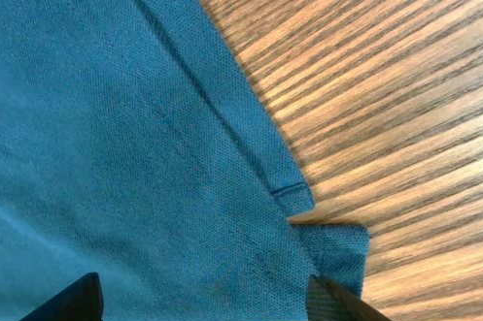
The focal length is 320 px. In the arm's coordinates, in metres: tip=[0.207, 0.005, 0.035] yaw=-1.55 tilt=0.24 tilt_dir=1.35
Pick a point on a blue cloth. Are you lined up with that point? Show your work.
Blue cloth: pixel (99, 161)
Going straight down, the gripper lands at: (236, 218)
Offset right in the image ≈ -0.065 m
Offset up in the image ≈ 0.019 m
Image right, in the arm's axes = (cos(yaw), sin(yaw)) = (cos(-1.55), sin(-1.55)) = (0.021, -1.000)
Image up, in the arm's axes = (-sin(yaw), cos(yaw)) = (1.000, 0.021)
Move = offset right × image right + offset up × image up = -0.065 × (0.021, -1.000) + 0.019 × (1.000, 0.021) = (0.018, 0.065) m
Goal = tip + move = (0.207, 0.005) + (0.018, 0.065) = (0.225, 0.070) m
Distance to move = √(0.018² + 0.065²) = 0.067 m
Lined up (within 0.02 m)? 0.067 ≥ 0.02, so no
